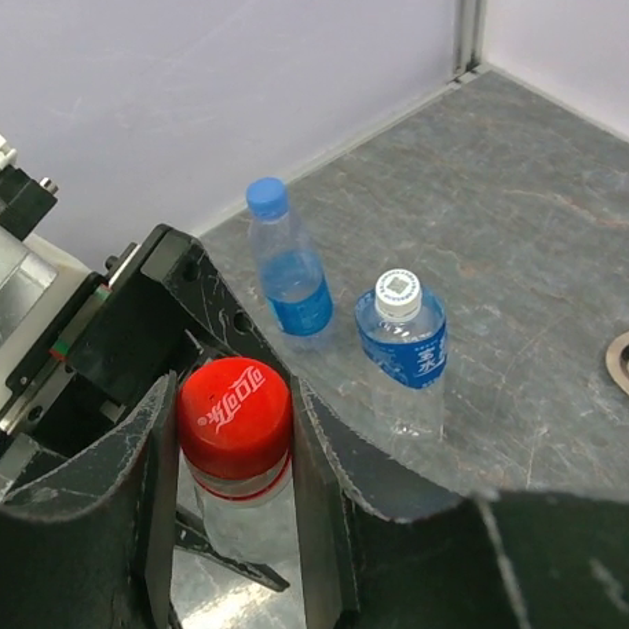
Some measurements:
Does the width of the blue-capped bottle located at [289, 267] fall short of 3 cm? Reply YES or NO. NO
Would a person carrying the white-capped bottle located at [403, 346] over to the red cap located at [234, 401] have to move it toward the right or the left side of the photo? left
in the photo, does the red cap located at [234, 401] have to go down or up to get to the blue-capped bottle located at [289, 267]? up
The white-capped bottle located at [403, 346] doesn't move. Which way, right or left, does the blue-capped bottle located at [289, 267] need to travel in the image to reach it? right
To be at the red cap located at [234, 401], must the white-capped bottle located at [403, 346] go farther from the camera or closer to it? closer
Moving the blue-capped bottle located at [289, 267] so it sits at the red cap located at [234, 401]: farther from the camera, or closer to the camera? closer
